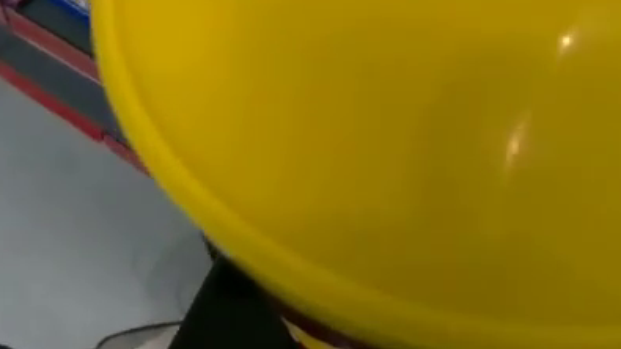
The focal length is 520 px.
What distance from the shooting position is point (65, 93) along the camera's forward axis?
133.0 centimetres

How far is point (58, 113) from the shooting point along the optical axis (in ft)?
4.460

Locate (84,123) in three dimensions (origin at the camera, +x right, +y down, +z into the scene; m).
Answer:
(-0.554, -0.126, 1.309)

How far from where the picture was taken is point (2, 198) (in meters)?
1.360

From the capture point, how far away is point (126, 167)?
131.3 centimetres

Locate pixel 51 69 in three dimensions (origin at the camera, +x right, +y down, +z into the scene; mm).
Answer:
(-657, -266, 1357)

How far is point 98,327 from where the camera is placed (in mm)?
1200

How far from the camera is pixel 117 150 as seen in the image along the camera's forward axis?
1290 mm

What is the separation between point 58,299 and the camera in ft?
4.071

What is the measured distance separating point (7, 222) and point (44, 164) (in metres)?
0.164

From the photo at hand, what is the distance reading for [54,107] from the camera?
4.450 feet

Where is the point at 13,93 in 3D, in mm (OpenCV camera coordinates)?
(-796, -219, 1445)

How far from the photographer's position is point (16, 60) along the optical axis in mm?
1388
